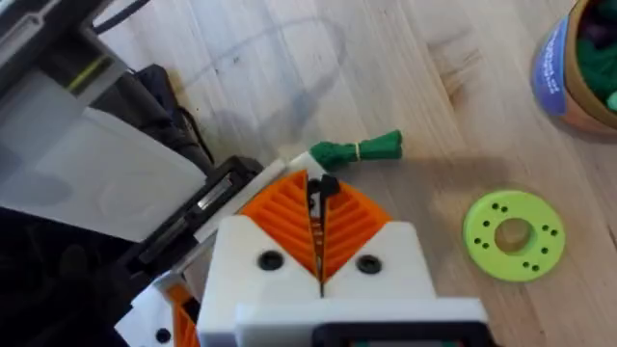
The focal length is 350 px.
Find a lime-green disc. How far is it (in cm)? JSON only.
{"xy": [514, 234], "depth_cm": 35.6}
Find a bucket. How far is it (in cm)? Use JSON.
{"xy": [577, 71], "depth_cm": 25.4}
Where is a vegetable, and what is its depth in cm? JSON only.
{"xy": [356, 149], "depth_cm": 36.1}
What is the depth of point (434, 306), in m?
0.113
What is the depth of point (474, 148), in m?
0.362
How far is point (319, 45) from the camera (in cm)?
39.1
